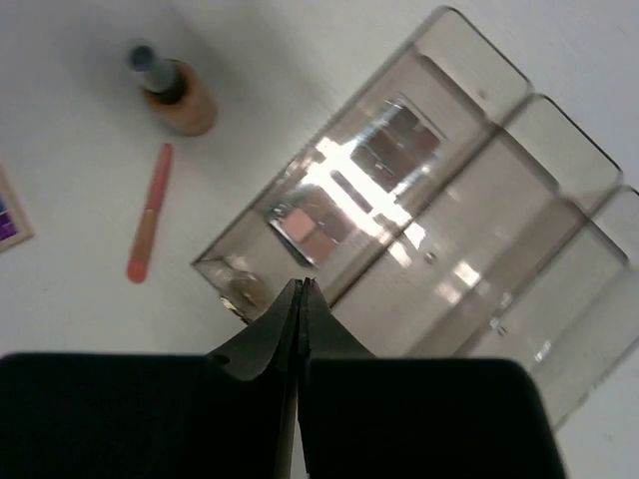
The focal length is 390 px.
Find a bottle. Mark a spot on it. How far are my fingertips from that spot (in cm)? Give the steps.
Where the fingertips would meet: at (303, 289), depth: about 14.9 cm
Bottle: at (174, 92), depth: about 23.4 cm
Ahead = object depth - fingertip depth = 23.4 - 14.9 = 8.5 cm
Right of the fingertips: about -8.1 cm
Down from the fingertips: about -10.9 cm
Total distance = sqrt(ahead^2 + right^2 + down^2) = sqrt(8.5^2 + (-8.1)^2 + (-10.9)^2) = 16.0 cm
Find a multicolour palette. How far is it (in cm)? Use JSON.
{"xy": [14, 225], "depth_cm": 29.0}
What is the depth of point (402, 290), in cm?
30.1
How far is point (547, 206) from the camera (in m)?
0.303
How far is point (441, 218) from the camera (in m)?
0.301
